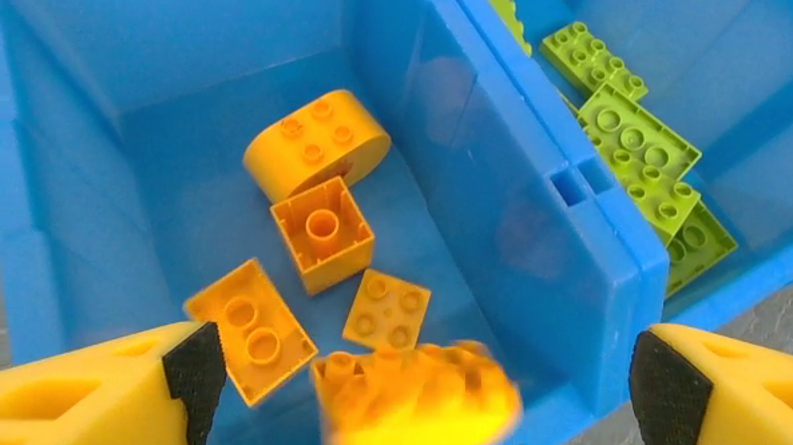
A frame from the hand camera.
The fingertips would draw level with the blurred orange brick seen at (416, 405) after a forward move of 0.040 metres.
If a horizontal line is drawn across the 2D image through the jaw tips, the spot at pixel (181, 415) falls below it.
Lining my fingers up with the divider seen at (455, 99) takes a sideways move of 0.010 metres right.
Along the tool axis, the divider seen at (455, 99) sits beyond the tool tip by 0.120 metres.
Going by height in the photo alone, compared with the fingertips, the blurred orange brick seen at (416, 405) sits lower.
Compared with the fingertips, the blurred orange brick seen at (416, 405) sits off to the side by 0.003 metres left.
